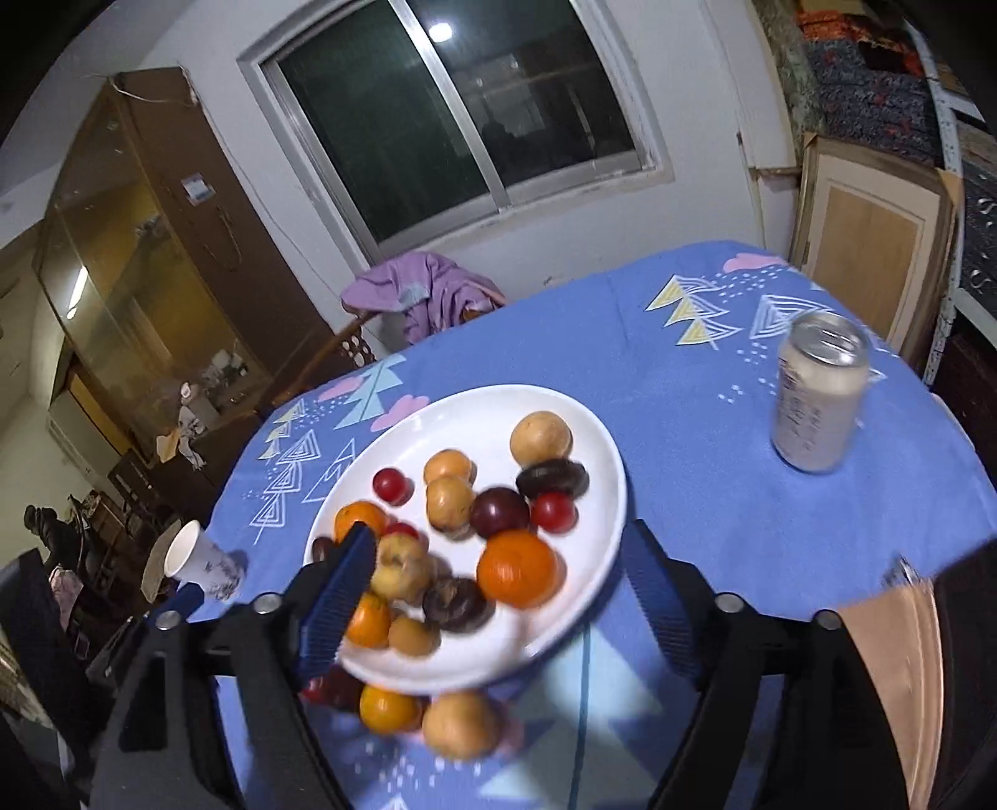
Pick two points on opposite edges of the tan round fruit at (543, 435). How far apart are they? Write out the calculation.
Actual size: about 4.5 cm
Endpoints: (510, 444), (569, 429)
Size in the image = sqrt((569 - 510)^2 + (444 - 429)^2) = 61 px
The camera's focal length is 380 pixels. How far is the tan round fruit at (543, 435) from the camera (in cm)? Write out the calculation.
Distance from the camera = focal length * actual size / size in the image = 380 * 4.5 / 61 = 28.0 cm
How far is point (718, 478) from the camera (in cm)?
22.6
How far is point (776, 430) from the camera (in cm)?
20.9
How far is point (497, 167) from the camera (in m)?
1.102
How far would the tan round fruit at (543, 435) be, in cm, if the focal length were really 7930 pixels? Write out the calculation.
Distance from the camera = focal length * actual size / size in the image = 7930 * 4.5 / 61 = 585.0 cm
